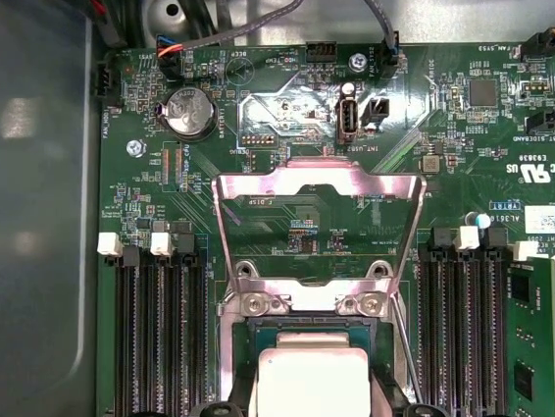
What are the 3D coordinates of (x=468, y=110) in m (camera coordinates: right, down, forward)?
(0.080, -0.041, 0.159)

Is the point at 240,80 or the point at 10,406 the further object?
the point at 240,80

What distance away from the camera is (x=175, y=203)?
16.5 centimetres

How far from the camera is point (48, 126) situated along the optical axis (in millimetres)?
141

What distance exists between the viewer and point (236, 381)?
13.4 centimetres

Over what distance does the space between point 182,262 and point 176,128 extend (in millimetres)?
55

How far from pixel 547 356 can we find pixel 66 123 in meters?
0.19

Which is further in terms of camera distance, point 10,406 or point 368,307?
point 368,307

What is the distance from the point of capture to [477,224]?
0.15 meters

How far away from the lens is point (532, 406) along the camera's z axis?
0.430ft

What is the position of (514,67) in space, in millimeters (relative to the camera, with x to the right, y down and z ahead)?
(100, -60, 159)

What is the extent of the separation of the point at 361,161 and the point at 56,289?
128 mm

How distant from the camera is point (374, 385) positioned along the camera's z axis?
0.14 m

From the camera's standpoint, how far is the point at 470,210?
157 mm

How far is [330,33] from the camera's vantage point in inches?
7.00

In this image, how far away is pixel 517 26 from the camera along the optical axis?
0.568 ft

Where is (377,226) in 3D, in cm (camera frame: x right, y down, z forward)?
(4.1, 0.7, 15.9)

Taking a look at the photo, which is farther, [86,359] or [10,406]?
[86,359]

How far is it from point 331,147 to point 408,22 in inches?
2.86

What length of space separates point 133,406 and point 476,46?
0.21 meters

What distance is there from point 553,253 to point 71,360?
7.79 inches
